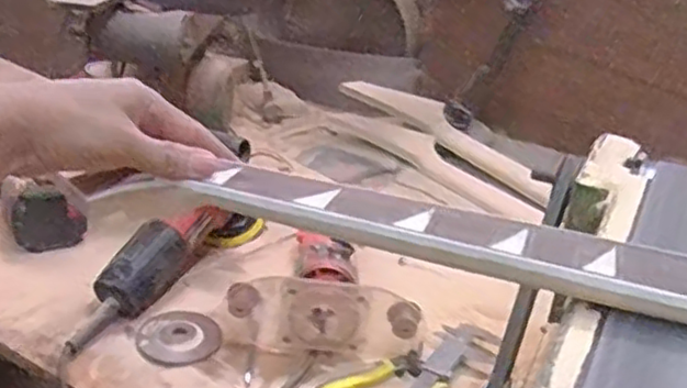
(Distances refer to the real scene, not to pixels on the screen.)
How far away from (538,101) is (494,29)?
0.134 metres

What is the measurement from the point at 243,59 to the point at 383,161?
383 mm

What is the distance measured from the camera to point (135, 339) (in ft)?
2.461

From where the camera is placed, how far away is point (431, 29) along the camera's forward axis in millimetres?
1330

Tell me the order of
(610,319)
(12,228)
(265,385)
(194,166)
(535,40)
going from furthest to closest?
(535,40) → (12,228) → (265,385) → (194,166) → (610,319)

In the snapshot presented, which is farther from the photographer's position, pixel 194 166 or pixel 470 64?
pixel 470 64

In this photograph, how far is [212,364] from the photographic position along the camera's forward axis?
2.393ft

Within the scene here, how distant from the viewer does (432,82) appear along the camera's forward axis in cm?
135.7

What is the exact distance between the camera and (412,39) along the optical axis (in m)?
1.378

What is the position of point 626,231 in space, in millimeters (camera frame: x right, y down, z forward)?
(181, 25, 487)

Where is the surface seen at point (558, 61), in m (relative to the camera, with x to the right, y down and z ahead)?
(0.327, -0.202, 1.171)

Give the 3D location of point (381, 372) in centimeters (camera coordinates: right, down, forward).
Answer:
(3.8, 18.0, 73.5)

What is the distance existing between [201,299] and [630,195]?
1.622 ft

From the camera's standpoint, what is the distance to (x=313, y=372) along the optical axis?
72.5cm

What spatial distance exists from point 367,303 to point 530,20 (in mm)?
609

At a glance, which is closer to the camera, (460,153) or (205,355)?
(205,355)

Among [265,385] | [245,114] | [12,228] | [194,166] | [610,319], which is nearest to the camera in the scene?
[610,319]

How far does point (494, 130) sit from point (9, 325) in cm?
81.7

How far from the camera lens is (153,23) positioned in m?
0.911

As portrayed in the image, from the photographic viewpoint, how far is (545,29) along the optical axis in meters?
1.154

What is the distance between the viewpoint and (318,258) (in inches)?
30.17

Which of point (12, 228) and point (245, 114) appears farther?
point (245, 114)

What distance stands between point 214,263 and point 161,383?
0.208 meters
